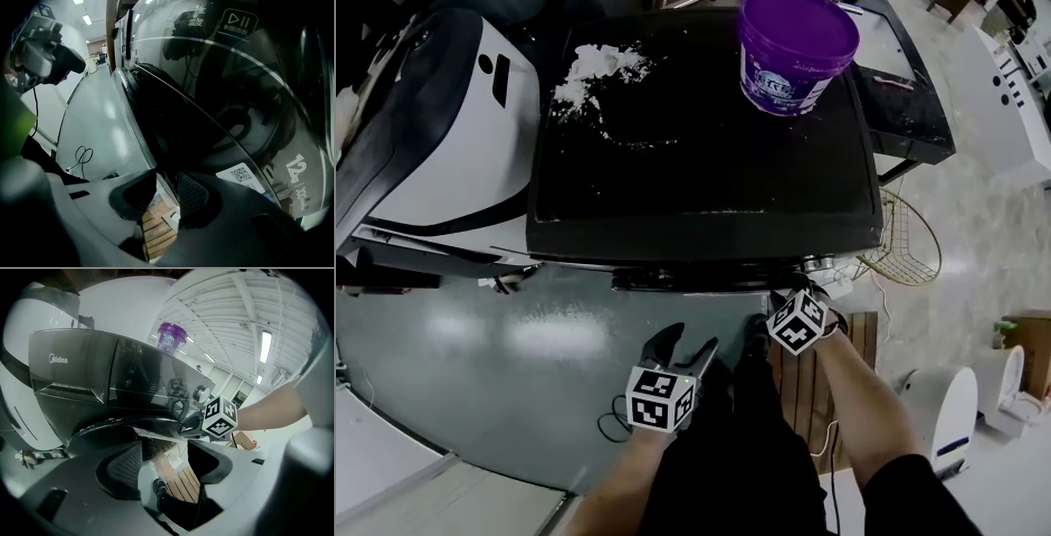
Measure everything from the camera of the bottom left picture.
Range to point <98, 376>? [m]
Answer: 0.107 m
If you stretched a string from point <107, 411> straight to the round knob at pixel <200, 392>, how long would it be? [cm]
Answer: 27.7 cm
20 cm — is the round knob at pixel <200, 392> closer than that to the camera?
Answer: no
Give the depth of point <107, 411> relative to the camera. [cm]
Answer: 15.1 cm
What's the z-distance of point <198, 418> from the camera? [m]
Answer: 0.257 m
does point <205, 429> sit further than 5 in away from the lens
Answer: yes
